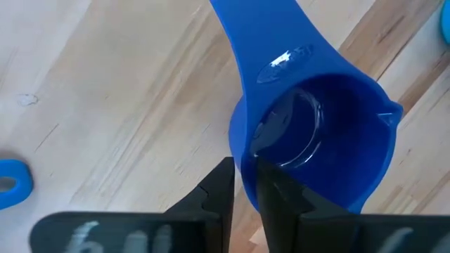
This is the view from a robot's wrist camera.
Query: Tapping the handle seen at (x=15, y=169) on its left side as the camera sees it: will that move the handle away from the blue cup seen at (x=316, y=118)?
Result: no
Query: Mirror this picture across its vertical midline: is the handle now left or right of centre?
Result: right
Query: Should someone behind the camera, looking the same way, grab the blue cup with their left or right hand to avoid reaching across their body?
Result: right
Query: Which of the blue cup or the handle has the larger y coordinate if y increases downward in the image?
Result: the handle
